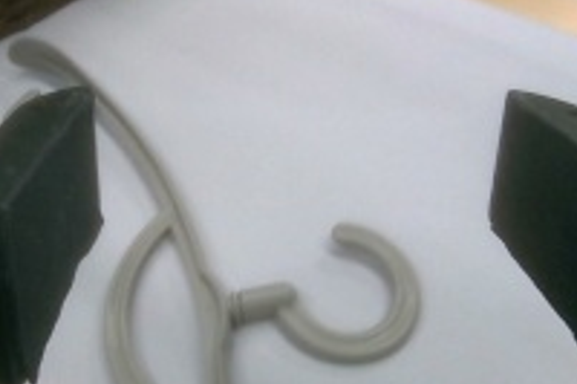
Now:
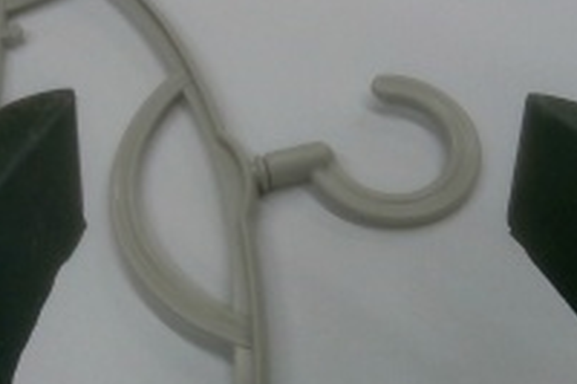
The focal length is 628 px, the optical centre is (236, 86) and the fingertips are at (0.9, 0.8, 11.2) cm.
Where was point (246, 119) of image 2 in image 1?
[224, 258]
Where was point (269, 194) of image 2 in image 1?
[241, 328]
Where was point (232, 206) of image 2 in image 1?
[209, 337]
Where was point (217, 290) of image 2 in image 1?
out of view
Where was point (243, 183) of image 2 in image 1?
[219, 316]
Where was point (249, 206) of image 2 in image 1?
[223, 338]
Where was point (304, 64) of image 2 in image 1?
[275, 207]
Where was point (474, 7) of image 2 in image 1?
[422, 161]
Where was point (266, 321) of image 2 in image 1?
out of view
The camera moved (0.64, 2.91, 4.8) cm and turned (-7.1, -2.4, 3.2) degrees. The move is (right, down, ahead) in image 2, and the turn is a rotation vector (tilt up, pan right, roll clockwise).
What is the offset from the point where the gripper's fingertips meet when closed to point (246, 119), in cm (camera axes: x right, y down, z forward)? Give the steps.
Match in image 1: (224, 258)
Lens distortion: small
Corrected for the turn = (224, 258) rotated by (7.1, 2.4, -3.2) degrees = (258, 176)
Parallax in y = 176 − 119 = 57 px
Pixels from centre = 176 − 86 = 90 px
Depth = (focal length × move down − pixels from centre × move ahead) ÷ parallax = (628 × 2.91 − 90 × 4.8) ÷ 57 = (1827.48 − 432) ÷ 57 = 1395.48 ÷ 57 = 24.5 cm
Right of the camera = (x − centre x) × depth ÷ focal length = (246 − 236) × 24.5 ÷ 628 = 0.4 cm
Down from the camera = (y − centre y) × depth ÷ focal length = (119 − 86) × 24.5 ÷ 628 = 1.3 cm
From the fingertips = (right, down, depth) − fingertips = (0.4, 1.3, 24.5) − (0.9, 0.8, 11.2) = (-0.5, 0.5, 13.3) cm
Would closing now pinch that exact spot? no
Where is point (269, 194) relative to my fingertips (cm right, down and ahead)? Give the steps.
Match in image 1: (241, 328)
Lens distortion: small
Corrected for the turn = (241, 328) rotated by (7.1, 2.4, -3.2) degrees = (278, 241)
Parallax in y = 241 − 194 = 47 px
Pixels from centre = 241 − 86 = 155 px
Depth = (focal length × move down − pixels from centre × move ahead) ÷ parallax = (628 × 2.91 − 155 × 4.8) ÷ 47 = (1827.48 − 744) ÷ 47 = 1083.48 ÷ 47 = 23.1 cm
Right of the camera = (x − centre x) × depth ÷ focal length = (269 − 236) × 23.1 ÷ 628 = 1.2 cm
Down from the camera = (y − centre y) × depth ÷ focal length = (194 − 86) × 23.1 ÷ 628 = 4.0 cm
From the fingertips = (right, down, depth) − fingertips = (1.2, 4.0, 23.1) − (0.9, 0.8, 11.2) = (0.3, 3.2, 11.9) cm
Would closing now pinch that exact spot? no
